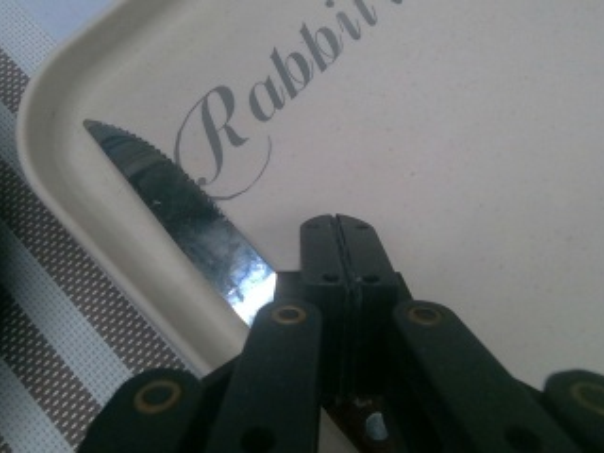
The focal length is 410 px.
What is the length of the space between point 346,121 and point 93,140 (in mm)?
77

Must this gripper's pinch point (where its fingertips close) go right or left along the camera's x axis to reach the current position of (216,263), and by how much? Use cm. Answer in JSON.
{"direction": "left", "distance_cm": 3.1}

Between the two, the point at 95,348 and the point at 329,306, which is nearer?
the point at 329,306

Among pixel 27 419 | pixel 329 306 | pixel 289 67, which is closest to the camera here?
pixel 329 306

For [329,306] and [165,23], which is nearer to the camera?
[329,306]

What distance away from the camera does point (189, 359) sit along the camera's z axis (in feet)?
0.318

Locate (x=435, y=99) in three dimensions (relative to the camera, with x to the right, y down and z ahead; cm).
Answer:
(4.2, -4.0, 12.9)

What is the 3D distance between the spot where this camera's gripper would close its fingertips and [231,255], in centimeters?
2.6

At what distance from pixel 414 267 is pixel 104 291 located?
0.286ft

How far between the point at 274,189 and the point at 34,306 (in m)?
0.075

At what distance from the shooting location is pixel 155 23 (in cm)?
13.1

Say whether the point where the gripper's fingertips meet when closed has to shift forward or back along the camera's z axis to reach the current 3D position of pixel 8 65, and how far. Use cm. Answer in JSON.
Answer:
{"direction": "forward", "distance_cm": 1.9}

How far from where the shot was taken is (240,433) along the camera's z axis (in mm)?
45

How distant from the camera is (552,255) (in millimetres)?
116

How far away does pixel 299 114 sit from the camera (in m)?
0.127

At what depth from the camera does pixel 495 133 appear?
12.6cm

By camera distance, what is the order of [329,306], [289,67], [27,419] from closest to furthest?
1. [329,306]
2. [27,419]
3. [289,67]

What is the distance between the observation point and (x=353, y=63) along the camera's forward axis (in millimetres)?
132

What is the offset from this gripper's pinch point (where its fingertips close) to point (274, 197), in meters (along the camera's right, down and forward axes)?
(-0.015, -0.016, 0.006)

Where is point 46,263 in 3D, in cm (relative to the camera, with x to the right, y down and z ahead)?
(-7.4, 1.1, 11.6)

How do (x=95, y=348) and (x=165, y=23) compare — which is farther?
(x=165, y=23)

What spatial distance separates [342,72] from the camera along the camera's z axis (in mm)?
131

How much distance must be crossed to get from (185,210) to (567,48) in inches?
5.20

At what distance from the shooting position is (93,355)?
0.109 meters

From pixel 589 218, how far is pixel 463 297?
0.045 metres

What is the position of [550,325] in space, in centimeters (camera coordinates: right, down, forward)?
(6.7, 2.7, 11.1)
